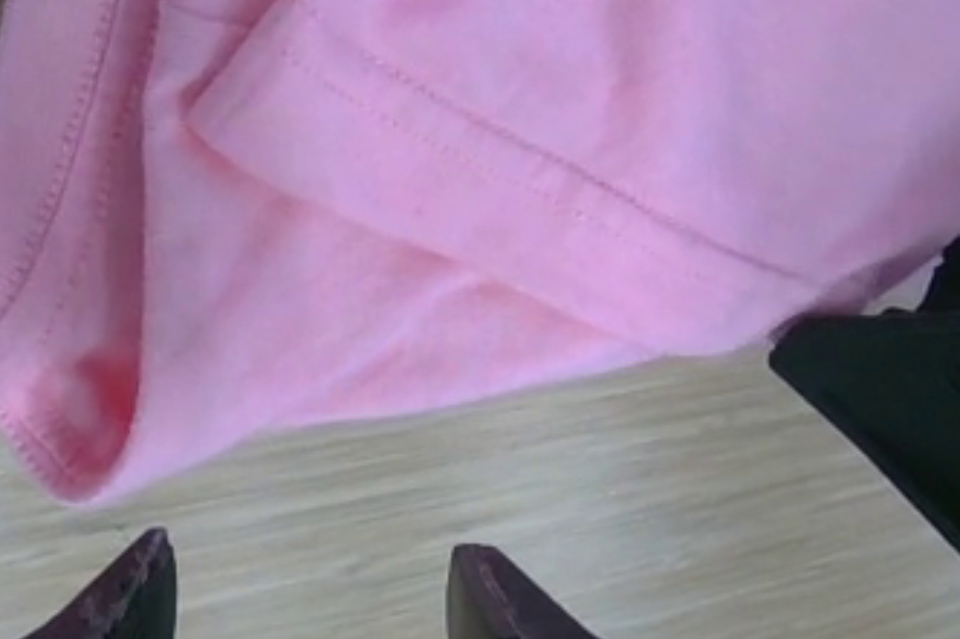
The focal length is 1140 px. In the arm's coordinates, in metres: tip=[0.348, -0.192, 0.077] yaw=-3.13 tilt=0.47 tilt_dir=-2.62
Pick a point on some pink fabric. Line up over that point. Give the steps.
Pink fabric: at (452, 59)
Going straight down, the gripper lands at: (215, 385)
Gap right in the picture ≈ 0.040 m
Gap up in the picture ≈ 0.046 m
Picture right, in the arm's axes = (cos(yaw), sin(yaw)) = (cos(-3.13), sin(-3.13)) = (-1.000, -0.012)
Picture up, in the arm's axes = (-sin(yaw), cos(yaw)) = (0.012, -1.000)
Move = gap right × picture right + gap up × picture up = 0.040 × (-1.000, -0.012) + 0.046 × (0.012, -1.000) = (-0.039, -0.046) m
Target = tip + move = (0.348, -0.192) + (-0.039, -0.046) = (0.309, -0.238) m
Distance to move = √((-0.039)² + (-0.046)²) = 0.060 m
Lined up already (within 0.02 m)? 0.060 ≥ 0.02, so no
